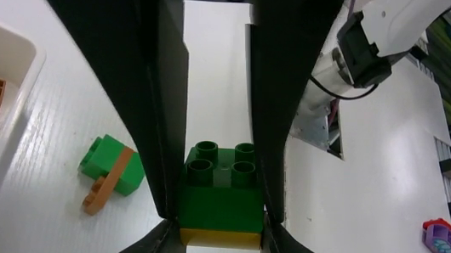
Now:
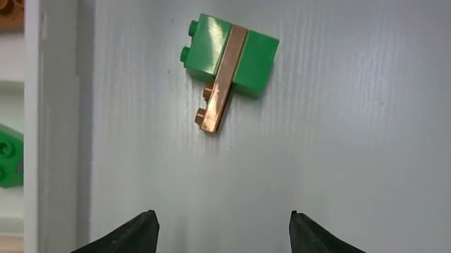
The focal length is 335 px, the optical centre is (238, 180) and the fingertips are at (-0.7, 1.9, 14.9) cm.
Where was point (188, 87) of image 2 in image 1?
[77, 179]
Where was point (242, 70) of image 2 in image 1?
[127, 173]
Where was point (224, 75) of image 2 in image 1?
[114, 173]
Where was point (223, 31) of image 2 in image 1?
[118, 147]
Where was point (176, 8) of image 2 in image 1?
[80, 127]
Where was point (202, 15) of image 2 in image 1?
[107, 135]
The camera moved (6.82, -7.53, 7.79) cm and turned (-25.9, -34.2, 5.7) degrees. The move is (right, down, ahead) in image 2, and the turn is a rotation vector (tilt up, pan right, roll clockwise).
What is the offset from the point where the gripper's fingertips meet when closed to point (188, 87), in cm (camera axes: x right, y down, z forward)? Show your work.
Match in image 1: (77, 179)
Lens distortion: small
With the camera's turn undone = (77, 179) rotated by (25.9, 34.2, -5.7) degrees = (279, 26)
Parallax in x = 279 - 188 = 91 px
Pixels from centre = 279 - 238 = 41 px
Depth = (focal length * move right - pixels from centre * move ahead) / parallax = (335 * 6.82 - 41 * 7.79) / 91 = (2284.7 - 319.39) / 91 = 1965.31 / 91 = 21.6 cm
Right of the camera = (x - centre x) * depth / focal length = (188 - 238) * 21.6 / 335 = -3.2 cm
Down from the camera = (y - centre y) * depth / focal length = (87 - 180) * 21.6 / 335 = -6.0 cm
From the fingertips = (right, down, depth) - fingertips = (-3.2, -6.0, 21.6) - (-0.7, 1.9, 14.9) = (-2.5, -7.9, 6.7) cm
Between the fingers? no
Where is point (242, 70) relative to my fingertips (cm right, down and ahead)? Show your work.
Match in image 1: (127, 173)
Lens distortion: small
With the camera's turn undone = (127, 173) rotated by (25.9, 34.2, -5.7) degrees = (327, 7)
Parallax in x = 327 - 242 = 85 px
Pixels from centre = 327 - 238 = 89 px
Depth = (focal length * move right - pixels from centre * move ahead) / parallax = (335 * 6.82 - 89 * 7.79) / 85 = (2284.7 - 693.31) / 85 = 1591.39 / 85 = 18.7 cm
Right of the camera = (x - centre x) * depth / focal length = (242 - 238) * 18.7 / 335 = 0.2 cm
Down from the camera = (y - centre y) * depth / focal length = (70 - 180) * 18.7 / 335 = -6.1 cm
From the fingertips = (right, down, depth) - fingertips = (0.2, -6.1, 18.7) - (-0.7, 1.9, 14.9) = (0.9, -8.0, 3.8) cm
Between the fingers? no
